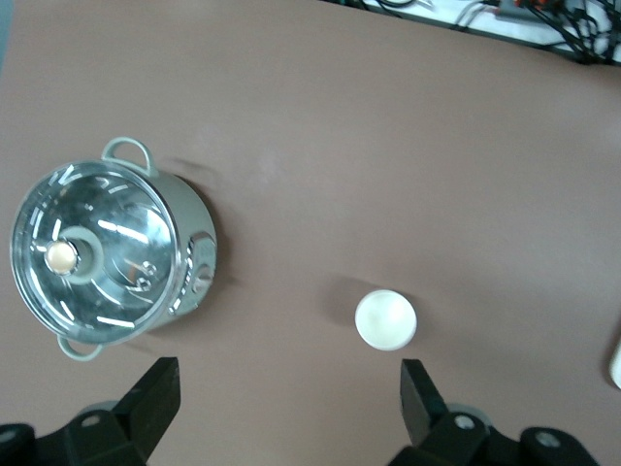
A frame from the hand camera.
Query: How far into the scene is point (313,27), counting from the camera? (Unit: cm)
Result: About 57.6 centimeters from the camera.
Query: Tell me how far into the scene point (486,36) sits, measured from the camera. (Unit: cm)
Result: It's roughly 54.7 centimeters from the lens.
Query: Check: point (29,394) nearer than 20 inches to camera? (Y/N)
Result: N
